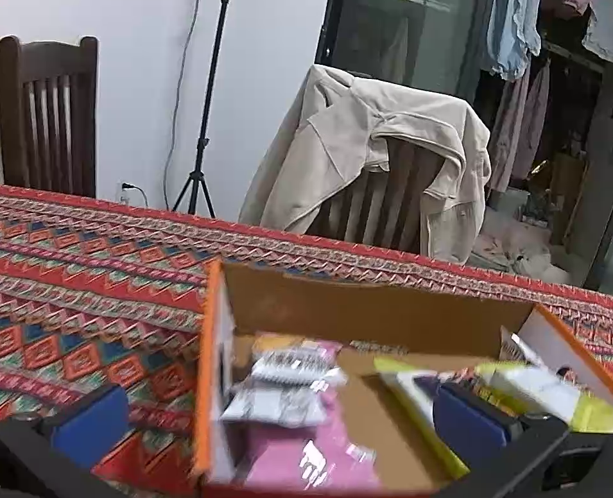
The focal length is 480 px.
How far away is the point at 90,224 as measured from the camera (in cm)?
56.7

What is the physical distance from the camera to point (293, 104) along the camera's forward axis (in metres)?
1.161

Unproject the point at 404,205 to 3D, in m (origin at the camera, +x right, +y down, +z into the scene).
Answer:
(0.255, -0.115, 1.230)

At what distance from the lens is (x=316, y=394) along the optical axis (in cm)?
30.0

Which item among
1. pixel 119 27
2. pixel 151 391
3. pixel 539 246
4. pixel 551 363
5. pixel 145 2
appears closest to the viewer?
pixel 151 391

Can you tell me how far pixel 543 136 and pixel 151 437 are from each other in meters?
3.779

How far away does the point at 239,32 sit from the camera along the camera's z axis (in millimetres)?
1648

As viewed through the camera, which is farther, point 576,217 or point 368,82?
point 576,217

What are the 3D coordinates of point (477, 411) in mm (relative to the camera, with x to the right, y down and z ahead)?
(43, 40, 110)

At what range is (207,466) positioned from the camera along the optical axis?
0.637 feet

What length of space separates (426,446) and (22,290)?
1.259 feet

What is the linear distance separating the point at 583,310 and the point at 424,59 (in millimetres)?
1592

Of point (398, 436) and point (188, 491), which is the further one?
point (398, 436)

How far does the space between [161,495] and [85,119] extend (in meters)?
0.987

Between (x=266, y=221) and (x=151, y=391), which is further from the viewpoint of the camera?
(x=266, y=221)

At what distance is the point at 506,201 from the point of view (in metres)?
3.563

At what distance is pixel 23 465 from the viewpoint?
6.7 cm

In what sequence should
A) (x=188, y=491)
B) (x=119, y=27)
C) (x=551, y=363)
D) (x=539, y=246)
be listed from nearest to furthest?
(x=188, y=491), (x=551, y=363), (x=119, y=27), (x=539, y=246)

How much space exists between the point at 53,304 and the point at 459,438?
0.389m

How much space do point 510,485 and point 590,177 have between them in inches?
161.32

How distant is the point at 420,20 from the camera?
1877mm

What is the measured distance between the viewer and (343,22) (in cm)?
179.0

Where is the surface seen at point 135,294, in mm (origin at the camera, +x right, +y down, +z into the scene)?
(-164, 43, 441)
